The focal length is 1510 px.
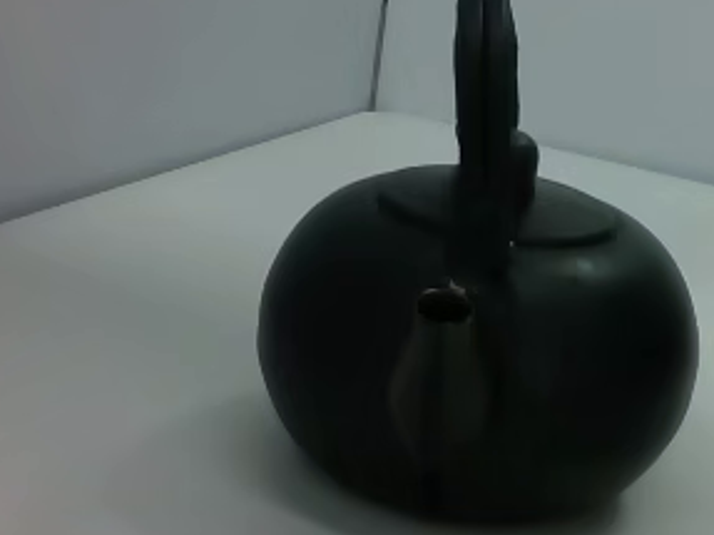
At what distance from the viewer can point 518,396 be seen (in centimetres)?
40.8

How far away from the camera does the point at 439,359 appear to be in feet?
1.258

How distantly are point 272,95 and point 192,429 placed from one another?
38.2 centimetres

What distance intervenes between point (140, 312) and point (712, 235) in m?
0.327

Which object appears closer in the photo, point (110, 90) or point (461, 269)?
point (461, 269)

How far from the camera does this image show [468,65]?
0.421 metres

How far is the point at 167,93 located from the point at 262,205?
7.4cm

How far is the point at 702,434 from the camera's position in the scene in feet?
1.725

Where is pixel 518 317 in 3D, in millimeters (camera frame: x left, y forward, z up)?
(-44, 409, -14)

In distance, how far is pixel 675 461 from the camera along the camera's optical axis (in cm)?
50.0

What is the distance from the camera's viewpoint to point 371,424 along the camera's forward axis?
1.370 feet

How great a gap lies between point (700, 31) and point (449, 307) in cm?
53.5

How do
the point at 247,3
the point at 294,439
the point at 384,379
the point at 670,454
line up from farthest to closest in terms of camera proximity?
the point at 247,3 > the point at 670,454 > the point at 294,439 > the point at 384,379

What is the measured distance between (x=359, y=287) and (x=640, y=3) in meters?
0.500

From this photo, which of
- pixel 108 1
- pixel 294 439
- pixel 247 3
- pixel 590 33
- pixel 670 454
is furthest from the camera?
pixel 590 33

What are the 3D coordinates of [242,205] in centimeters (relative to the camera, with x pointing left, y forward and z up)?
(5.5, 72.5, 3.0)

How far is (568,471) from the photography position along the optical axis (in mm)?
420

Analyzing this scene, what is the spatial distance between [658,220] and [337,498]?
0.386 metres

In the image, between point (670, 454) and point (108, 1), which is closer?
point (670, 454)

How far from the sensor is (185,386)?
51.3cm

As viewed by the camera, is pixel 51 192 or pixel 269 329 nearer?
pixel 269 329

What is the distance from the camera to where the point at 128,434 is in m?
0.475

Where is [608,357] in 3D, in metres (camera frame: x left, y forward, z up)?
(-0.070, 0.419, -0.025)
